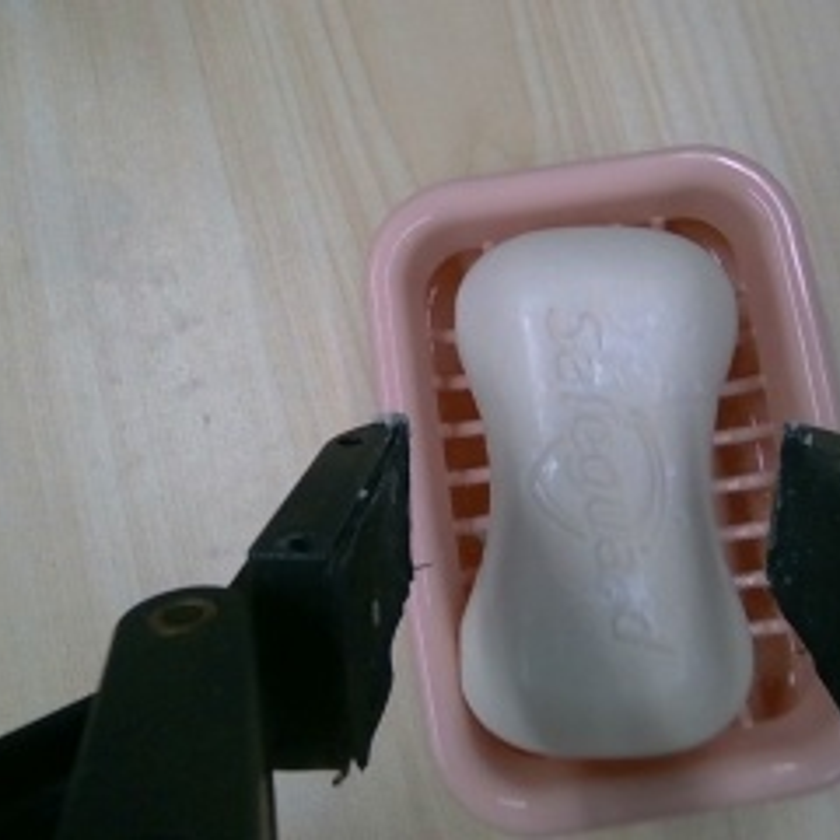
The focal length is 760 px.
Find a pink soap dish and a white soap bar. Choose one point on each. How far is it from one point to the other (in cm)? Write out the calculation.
Pink soap dish: pixel (701, 194), depth ≈ 14.9 cm
White soap bar: pixel (603, 621), depth ≈ 12.2 cm
Difference across the image ≈ 8.0 cm
Depth difference = 14.9 - 12.2 = 2.7 cm
Straight-line distance = sqrt(difference across the image^2 + depth difference^2) = sqrt(8.0^2 + 2.7^2) = 8.4 cm
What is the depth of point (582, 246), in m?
0.133
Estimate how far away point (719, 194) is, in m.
0.148
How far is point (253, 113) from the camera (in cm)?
18.4
